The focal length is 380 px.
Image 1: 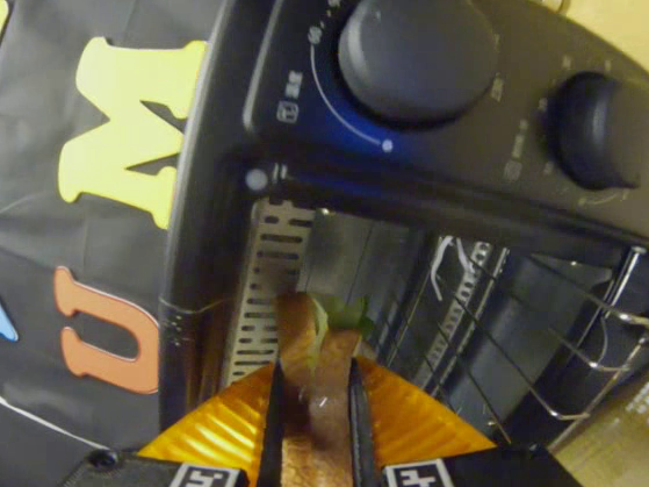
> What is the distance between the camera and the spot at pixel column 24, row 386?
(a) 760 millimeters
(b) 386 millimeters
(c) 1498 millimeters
a
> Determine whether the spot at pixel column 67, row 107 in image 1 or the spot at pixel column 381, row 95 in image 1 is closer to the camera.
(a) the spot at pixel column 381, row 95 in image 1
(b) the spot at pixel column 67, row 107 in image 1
a
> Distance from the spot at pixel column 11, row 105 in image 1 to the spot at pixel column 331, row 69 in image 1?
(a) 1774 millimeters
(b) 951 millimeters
b
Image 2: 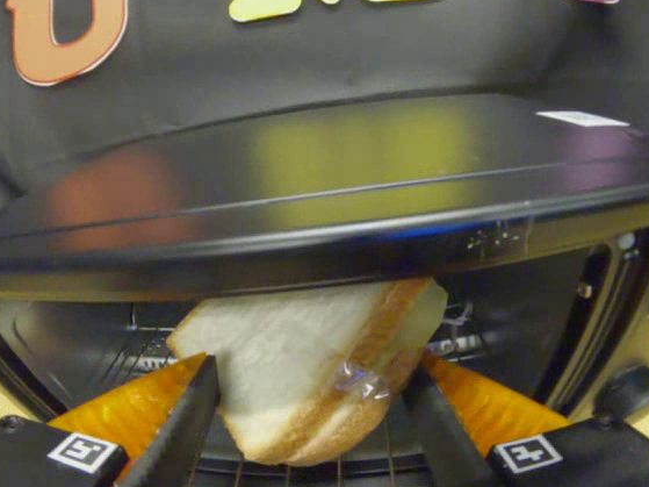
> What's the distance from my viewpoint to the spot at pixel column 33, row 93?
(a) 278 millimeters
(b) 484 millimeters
b
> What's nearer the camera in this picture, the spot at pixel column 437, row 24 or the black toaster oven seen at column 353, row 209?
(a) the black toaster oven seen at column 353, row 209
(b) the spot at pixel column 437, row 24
a
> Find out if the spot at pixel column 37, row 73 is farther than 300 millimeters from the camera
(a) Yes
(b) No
a
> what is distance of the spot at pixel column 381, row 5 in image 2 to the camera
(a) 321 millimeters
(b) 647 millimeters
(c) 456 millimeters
c
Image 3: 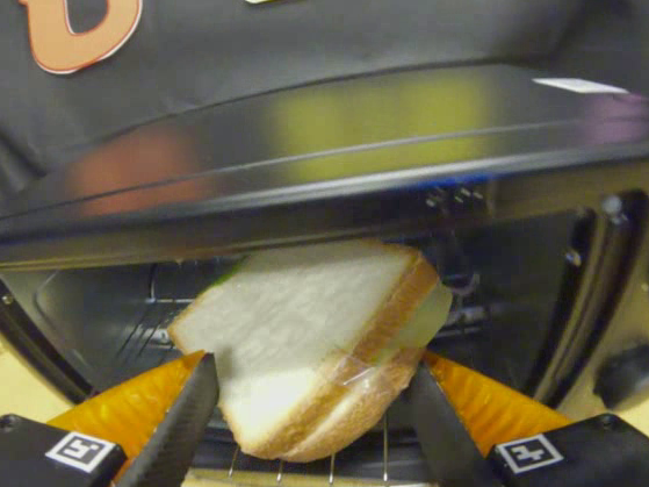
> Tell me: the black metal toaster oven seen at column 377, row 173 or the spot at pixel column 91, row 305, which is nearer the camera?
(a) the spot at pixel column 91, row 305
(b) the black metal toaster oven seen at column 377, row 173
b
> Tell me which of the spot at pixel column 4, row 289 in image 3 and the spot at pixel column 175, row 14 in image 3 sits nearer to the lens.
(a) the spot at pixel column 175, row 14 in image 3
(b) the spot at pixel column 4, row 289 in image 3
b
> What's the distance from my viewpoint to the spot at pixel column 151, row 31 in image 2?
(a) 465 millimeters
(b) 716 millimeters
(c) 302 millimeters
a
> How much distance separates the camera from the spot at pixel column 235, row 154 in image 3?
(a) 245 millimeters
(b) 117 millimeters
b
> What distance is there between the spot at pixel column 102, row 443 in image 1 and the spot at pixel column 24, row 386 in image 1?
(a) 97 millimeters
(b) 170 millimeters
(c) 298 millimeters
c
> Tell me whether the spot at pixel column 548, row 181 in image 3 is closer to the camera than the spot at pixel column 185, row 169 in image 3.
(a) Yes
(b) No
a
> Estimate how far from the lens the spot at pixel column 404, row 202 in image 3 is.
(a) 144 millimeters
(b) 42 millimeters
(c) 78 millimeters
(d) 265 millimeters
c
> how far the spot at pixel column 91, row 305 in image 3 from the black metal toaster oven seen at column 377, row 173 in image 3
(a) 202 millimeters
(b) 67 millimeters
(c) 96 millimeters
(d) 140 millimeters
a
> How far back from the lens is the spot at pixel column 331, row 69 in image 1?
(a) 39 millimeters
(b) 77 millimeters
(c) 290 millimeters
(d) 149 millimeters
b
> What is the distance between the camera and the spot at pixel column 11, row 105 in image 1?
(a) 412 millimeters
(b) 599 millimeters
b
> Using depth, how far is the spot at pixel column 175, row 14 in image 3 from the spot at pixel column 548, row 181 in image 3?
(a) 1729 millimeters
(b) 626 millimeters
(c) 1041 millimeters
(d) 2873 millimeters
b
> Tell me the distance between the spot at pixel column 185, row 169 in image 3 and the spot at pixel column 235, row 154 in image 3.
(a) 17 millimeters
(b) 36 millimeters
a
